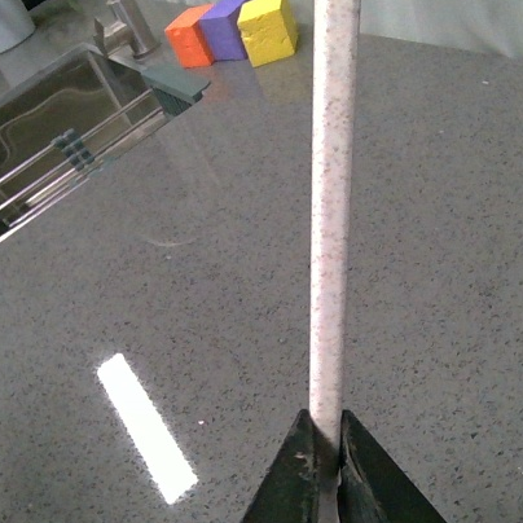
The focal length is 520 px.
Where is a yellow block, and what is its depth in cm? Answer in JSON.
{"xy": [267, 26], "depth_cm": 62.1}
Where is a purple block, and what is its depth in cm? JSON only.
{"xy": [219, 23], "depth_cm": 65.3}
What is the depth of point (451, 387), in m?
0.298
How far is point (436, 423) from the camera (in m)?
0.286
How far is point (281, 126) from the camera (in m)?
0.555
